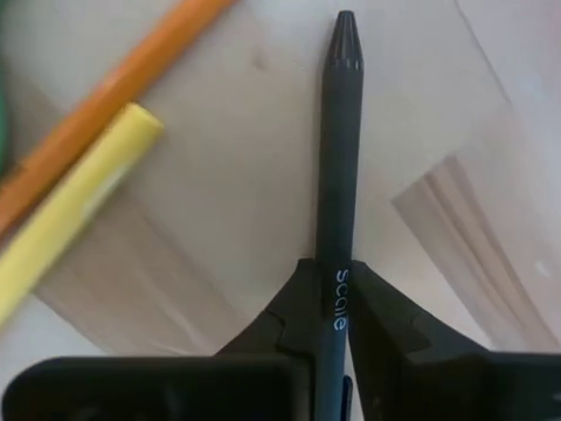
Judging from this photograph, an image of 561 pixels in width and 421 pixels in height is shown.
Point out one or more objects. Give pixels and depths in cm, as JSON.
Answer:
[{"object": "barrel", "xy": [338, 250], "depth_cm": 9.6}, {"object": "orange pencil", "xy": [94, 117], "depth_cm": 8.0}, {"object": "yellow pen", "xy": [47, 235], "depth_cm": 8.4}]

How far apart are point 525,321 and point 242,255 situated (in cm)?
9.7

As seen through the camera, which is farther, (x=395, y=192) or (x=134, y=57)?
(x=395, y=192)

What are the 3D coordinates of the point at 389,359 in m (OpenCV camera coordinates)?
(0.018, 0.025, 0.062)

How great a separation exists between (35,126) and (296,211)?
0.060 meters

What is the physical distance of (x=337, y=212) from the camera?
0.093 m

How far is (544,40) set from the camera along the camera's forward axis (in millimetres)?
94

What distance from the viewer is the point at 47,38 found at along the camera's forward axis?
76 mm

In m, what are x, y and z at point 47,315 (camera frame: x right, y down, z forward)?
(-0.057, 0.025, 0.093)

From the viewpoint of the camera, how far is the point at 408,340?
0.062 m

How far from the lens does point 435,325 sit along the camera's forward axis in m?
0.068

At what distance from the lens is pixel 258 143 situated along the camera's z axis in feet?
0.294

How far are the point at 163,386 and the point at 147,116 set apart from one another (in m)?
0.061

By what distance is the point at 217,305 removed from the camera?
0.328 feet

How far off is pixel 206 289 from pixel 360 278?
39 millimetres

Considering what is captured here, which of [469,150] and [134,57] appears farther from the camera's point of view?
[469,150]

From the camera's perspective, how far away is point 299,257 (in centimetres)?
10.0
